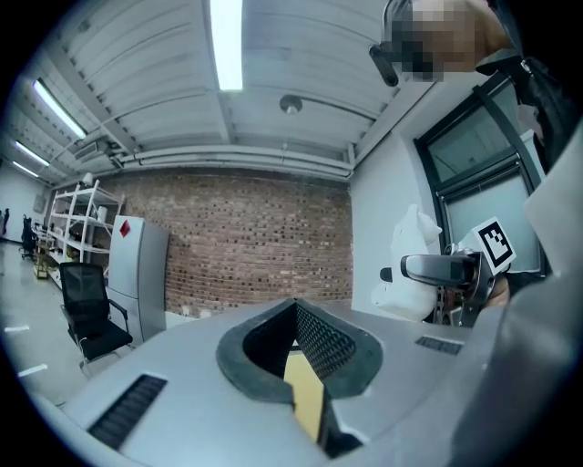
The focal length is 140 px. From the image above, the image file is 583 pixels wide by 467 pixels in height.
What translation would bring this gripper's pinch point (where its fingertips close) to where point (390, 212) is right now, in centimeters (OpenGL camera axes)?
(101.8, 24.6, -116.0)

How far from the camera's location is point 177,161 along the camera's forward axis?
148.8cm

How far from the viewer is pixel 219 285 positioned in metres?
1.52

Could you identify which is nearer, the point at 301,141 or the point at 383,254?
the point at 383,254

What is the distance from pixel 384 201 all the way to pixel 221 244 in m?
2.01

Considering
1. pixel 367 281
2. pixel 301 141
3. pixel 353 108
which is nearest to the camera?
pixel 353 108

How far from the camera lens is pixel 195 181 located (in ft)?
5.53

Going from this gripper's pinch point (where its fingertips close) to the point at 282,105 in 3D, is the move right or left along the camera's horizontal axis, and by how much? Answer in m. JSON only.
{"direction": "left", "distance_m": 0.094}

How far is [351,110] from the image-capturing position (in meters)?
1.17

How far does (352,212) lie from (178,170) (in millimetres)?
2807

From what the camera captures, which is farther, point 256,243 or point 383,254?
point 256,243

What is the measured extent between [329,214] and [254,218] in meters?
1.05

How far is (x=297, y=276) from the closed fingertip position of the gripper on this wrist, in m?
1.69

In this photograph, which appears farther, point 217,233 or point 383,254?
point 217,233

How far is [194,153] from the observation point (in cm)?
144.0

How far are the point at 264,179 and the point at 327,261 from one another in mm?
1450

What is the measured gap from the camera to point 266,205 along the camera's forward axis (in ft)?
5.92

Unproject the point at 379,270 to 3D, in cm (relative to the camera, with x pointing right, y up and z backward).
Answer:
(97.5, -44.6, -137.7)

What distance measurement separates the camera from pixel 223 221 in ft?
5.48

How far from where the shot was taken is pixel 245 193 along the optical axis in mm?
1782

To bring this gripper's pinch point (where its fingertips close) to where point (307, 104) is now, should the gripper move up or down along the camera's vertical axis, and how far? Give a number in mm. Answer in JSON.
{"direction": "up", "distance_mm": 1422}

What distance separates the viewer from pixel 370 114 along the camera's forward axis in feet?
3.81

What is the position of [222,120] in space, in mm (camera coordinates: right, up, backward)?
(-774, 1212, -1166)

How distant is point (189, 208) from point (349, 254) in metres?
2.35

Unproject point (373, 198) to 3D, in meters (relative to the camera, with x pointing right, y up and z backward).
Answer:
(0.998, 0.407, -1.535)

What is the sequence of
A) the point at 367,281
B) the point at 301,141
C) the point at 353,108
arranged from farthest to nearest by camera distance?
the point at 301,141 > the point at 367,281 > the point at 353,108

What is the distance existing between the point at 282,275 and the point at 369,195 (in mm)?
1518
